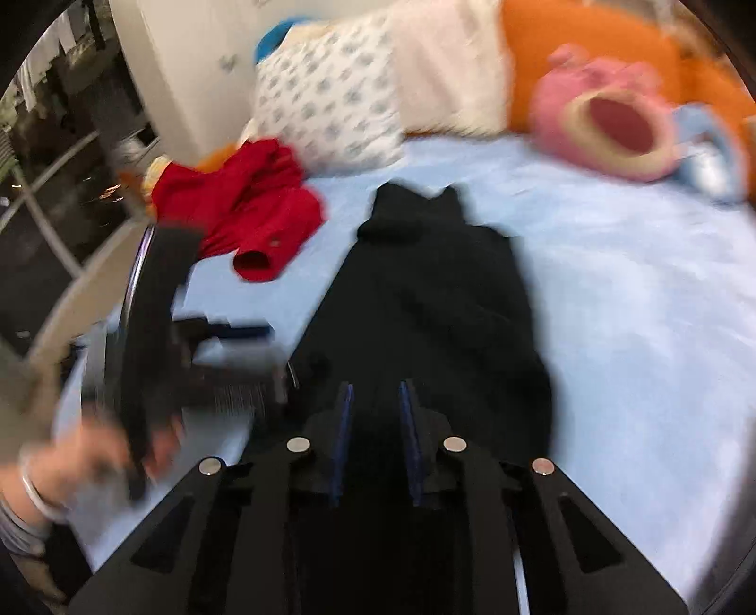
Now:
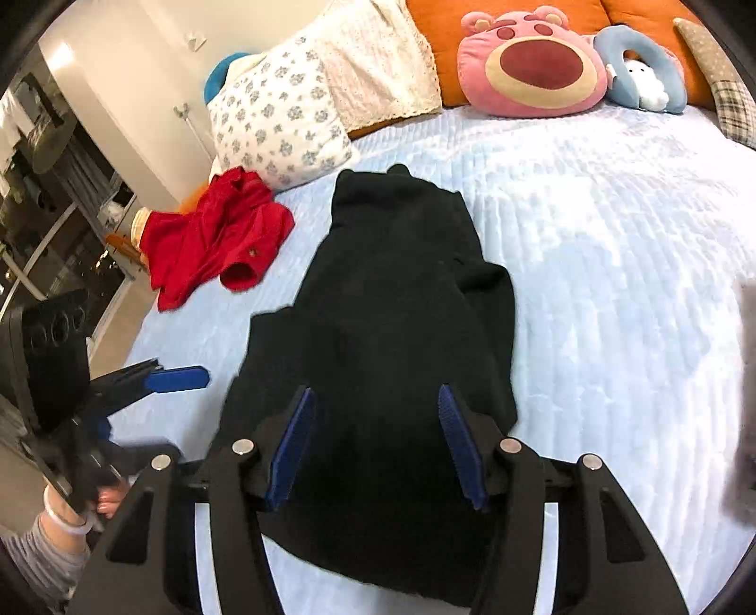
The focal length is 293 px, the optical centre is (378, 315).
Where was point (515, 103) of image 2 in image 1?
[582, 154]
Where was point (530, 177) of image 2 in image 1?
[588, 245]
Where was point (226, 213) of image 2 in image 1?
[250, 184]
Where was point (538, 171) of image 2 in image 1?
[597, 240]
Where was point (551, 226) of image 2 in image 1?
[604, 316]
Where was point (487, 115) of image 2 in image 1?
[550, 156]
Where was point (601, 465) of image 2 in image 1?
on the gripper
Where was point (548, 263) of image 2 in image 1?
[597, 360]
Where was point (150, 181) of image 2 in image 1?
[177, 128]
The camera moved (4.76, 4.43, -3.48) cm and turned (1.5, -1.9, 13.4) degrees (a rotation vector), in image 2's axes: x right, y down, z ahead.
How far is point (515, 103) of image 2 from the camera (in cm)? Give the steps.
Match in image 1: (582, 154)
Lens distortion: too large to triangulate
Estimated depth ≈ 41.4 cm
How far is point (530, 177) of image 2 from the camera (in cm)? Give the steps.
Match in image 1: (588, 245)
Lens distortion: too large to triangulate
Estimated depth ≈ 31.4 cm
